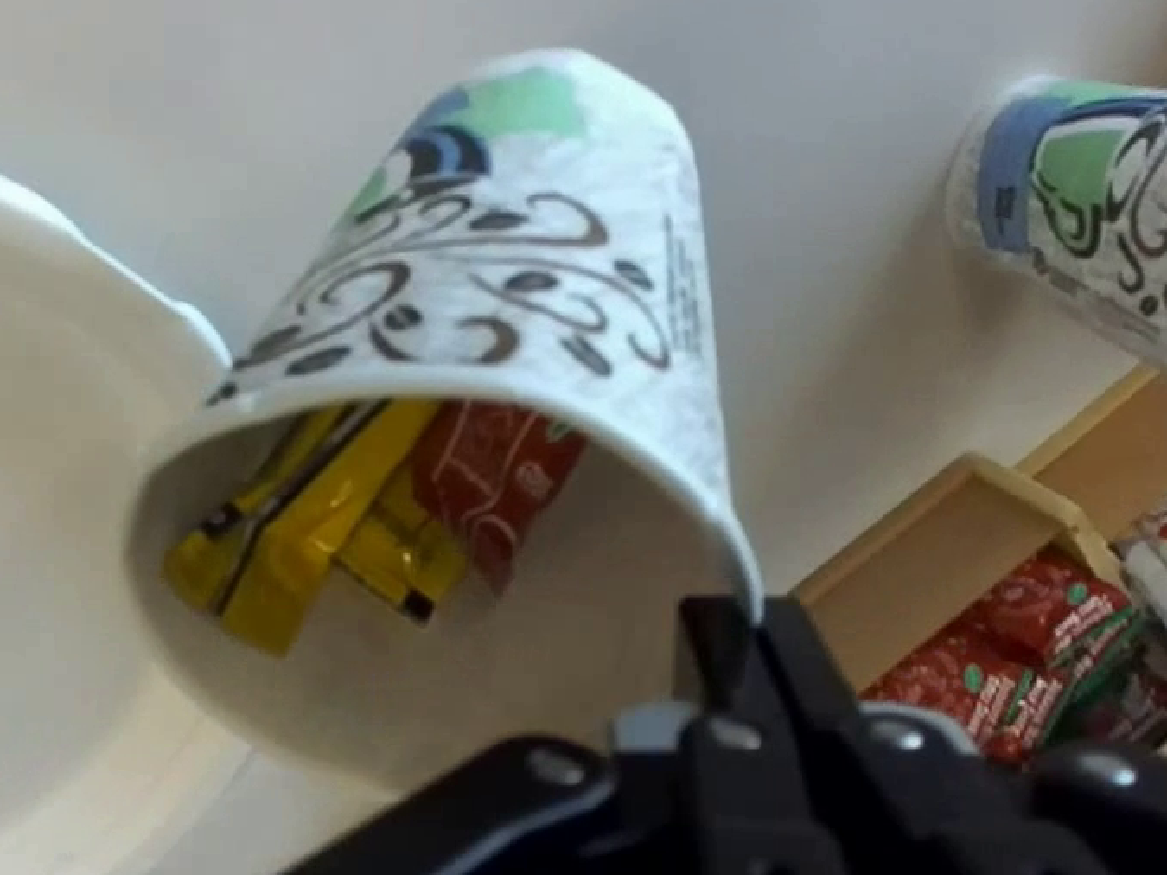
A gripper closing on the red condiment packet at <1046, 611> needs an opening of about 0.04 m.
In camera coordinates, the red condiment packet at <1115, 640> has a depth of 0.43 m.
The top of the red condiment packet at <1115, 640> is 0.08 m above the work surface.
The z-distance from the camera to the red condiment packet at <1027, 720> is 0.42 m.
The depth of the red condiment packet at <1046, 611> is 0.43 m.
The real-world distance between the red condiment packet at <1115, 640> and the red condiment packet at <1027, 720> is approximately 0.04 m.
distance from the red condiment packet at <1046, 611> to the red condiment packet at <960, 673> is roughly 0.04 m
